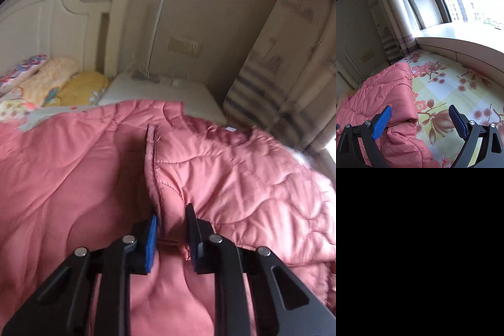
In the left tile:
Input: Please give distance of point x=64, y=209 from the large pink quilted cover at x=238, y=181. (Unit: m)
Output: 0.175 m
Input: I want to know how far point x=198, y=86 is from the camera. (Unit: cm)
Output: 81.2 cm
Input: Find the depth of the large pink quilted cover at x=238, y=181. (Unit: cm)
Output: 16.0 cm
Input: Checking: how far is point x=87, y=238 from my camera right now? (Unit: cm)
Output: 11.2 cm
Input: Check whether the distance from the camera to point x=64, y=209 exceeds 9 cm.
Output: Yep
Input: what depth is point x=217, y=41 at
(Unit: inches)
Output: 25.4 in
